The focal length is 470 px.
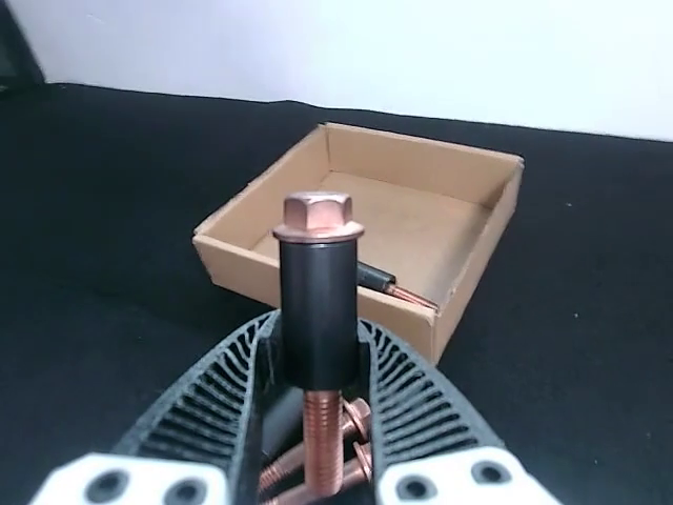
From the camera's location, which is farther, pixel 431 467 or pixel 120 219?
pixel 120 219

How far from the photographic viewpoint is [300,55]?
0.526m

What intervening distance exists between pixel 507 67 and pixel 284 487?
0.422 meters

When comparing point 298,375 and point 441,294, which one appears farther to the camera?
point 441,294

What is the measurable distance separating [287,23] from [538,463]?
47.1 cm

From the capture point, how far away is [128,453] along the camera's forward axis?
0.257 feet

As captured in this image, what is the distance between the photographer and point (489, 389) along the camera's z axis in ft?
0.831

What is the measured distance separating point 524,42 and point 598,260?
230 millimetres

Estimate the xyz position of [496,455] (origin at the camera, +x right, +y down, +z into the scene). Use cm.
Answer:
(2.5, 3.5, 8.2)

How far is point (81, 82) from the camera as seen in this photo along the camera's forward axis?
66.7 centimetres

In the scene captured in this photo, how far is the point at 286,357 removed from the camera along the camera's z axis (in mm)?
123

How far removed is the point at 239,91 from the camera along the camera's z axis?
57.9 cm

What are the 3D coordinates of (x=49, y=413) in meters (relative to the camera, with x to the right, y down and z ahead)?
(-0.158, 0.085, 0.250)

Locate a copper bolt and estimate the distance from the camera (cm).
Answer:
[318,217], 11.4 cm

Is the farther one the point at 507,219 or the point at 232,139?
the point at 232,139

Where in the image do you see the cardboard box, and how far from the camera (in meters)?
(236, 254), 0.276 meters

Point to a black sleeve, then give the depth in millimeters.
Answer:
(315,316), 117 millimeters

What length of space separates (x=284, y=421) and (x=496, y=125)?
1.309ft

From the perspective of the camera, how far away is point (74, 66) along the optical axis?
2.153 ft

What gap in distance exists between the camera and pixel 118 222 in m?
0.383
